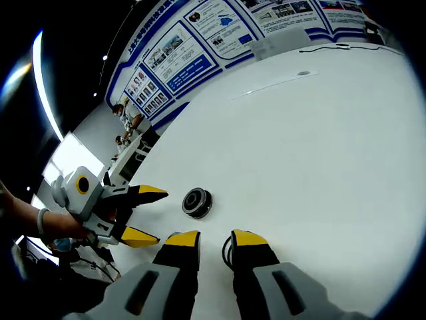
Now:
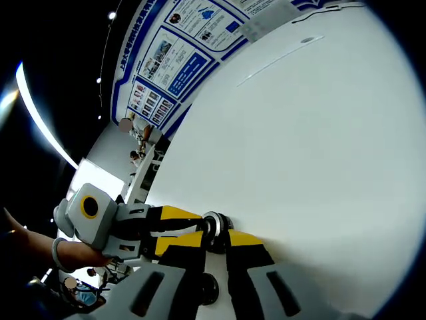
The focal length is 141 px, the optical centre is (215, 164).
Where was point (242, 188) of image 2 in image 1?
[223, 175]
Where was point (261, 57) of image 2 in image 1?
[261, 78]
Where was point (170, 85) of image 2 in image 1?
[170, 80]
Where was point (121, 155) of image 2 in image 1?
[106, 137]
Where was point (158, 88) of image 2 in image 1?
[157, 79]
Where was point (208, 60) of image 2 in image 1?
[212, 64]
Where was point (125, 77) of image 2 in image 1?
[130, 60]
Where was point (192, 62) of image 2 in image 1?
[196, 62]
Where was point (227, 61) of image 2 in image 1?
[229, 71]
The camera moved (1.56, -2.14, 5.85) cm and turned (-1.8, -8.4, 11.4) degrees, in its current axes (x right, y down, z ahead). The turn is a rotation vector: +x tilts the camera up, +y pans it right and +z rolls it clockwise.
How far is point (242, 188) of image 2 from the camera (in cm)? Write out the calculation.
In image 1: (223, 175)
Lens distortion: small
Without the rotation = (223, 175) rotated by (1.8, 8.4, -11.4) degrees = (246, 167)
Disparity in y = 167 - 188 = -21 px
Pixels from centre = 167 - 164 = 3 px
Depth = (focal length · move down - pixels from centre · move ahead) / disparity = (141 · (-2.14) - 3 · 5.85) / (-21) = (-301.74 - 17.55) / (-21) = -319.29 / (-21) = 15.2 cm
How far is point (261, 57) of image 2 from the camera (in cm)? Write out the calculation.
In image 1: (261, 78)
Lens distortion: too large to triangulate
Depth by eye ≈ 34.0 cm
